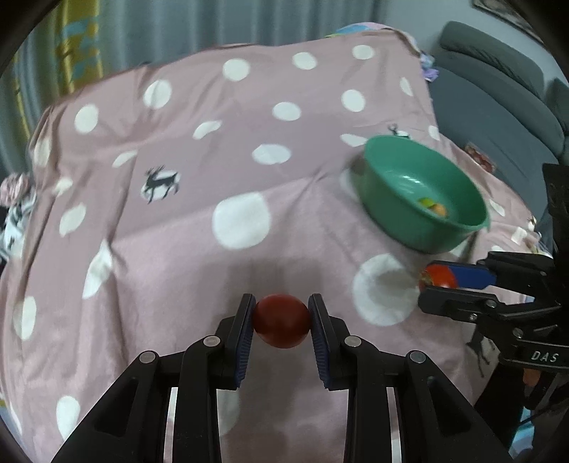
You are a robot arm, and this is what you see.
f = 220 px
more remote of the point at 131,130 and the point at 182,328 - The point at 131,130
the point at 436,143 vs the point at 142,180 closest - The point at 142,180
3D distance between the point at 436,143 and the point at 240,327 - 732 millimetres
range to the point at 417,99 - 471 millimetres
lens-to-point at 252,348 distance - 171 millimetres
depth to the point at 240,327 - 86 millimetres
